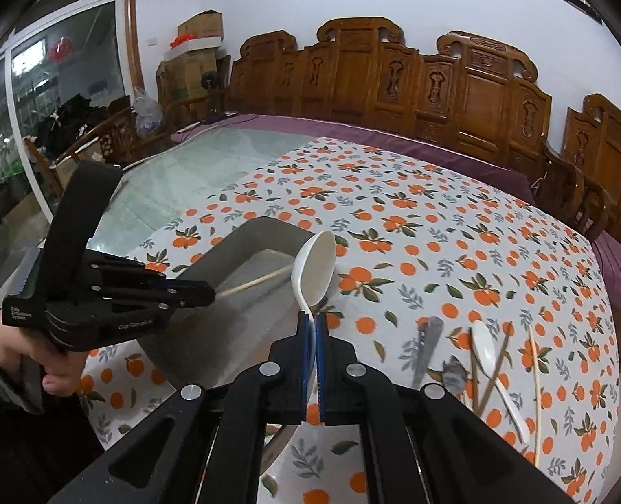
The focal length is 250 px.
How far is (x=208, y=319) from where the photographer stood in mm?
256

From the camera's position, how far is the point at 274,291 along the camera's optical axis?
283 mm

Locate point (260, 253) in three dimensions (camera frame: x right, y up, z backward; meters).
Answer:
(-0.067, -0.002, -0.331)

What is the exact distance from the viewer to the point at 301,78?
1.29 m

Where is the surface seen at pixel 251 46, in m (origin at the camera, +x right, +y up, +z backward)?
(-0.433, 1.520, -1.354)

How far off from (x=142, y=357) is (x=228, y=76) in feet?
6.93

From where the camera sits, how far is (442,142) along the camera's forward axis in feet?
3.30

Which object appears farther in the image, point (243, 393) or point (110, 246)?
point (110, 246)

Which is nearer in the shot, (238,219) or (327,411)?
(327,411)

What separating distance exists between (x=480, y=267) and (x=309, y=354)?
322 mm

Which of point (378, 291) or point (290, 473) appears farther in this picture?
point (378, 291)

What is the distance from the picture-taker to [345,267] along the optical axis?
311 mm

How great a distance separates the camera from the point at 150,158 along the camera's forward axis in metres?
0.73

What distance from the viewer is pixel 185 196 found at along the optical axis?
485 mm

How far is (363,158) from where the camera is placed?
57.2cm

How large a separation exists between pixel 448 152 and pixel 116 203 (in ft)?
4.12
